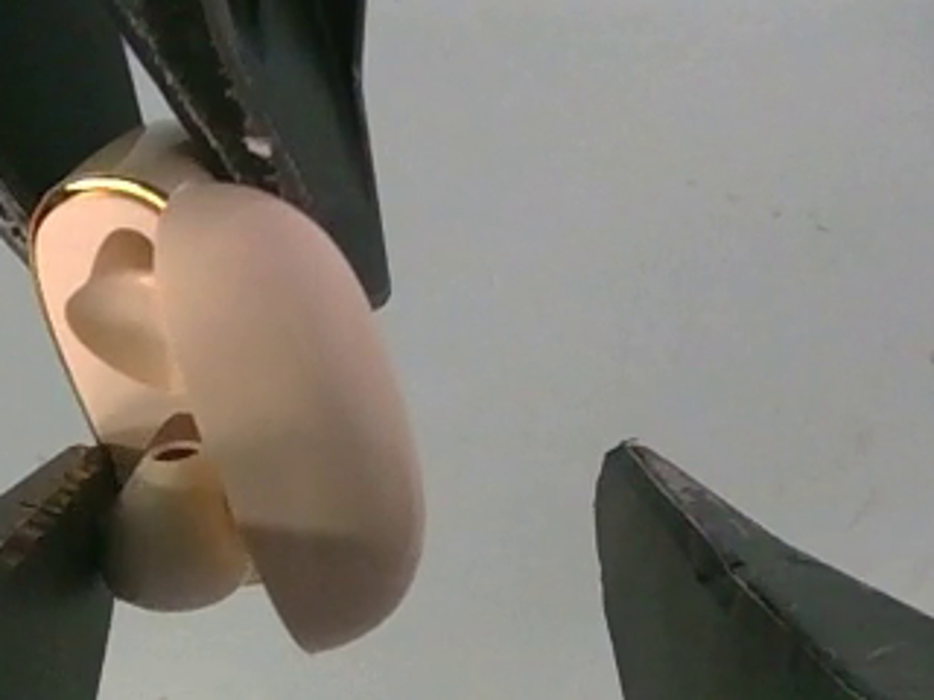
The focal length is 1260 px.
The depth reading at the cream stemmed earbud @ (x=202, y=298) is 4.5 inches.
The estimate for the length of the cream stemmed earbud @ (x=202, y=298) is 2.2 inches.
